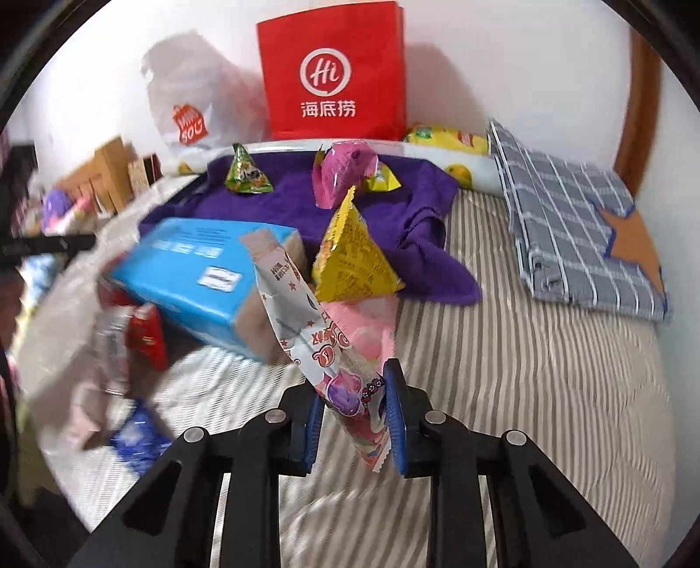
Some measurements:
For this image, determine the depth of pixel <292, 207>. The camera is 29.5 cm from pixel <292, 207>.
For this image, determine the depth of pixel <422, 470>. The camera is 6.3 cm from pixel <422, 470>.
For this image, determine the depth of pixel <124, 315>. The camera is 14.5 cm from pixel <124, 315>.
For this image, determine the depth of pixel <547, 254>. The camera is 19.4 cm from pixel <547, 254>.
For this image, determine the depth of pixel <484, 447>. The camera is 6.5 cm from pixel <484, 447>.
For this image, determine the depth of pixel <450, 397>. The camera is 15.3 cm from pixel <450, 397>.
